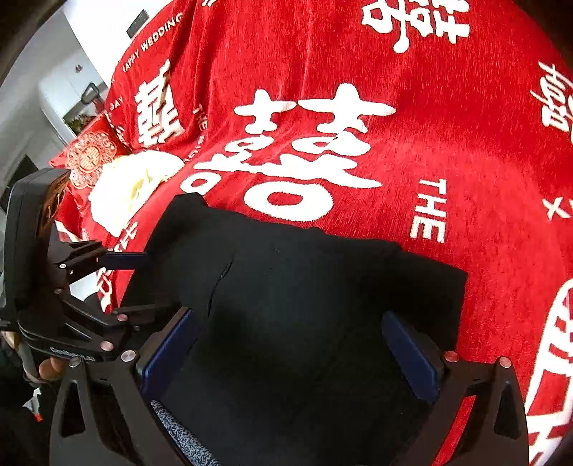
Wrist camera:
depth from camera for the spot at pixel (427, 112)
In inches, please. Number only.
9.9

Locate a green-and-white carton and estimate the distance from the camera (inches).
not visible

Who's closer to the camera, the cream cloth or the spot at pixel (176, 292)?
spot at pixel (176, 292)

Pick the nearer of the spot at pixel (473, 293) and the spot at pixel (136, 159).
spot at pixel (473, 293)

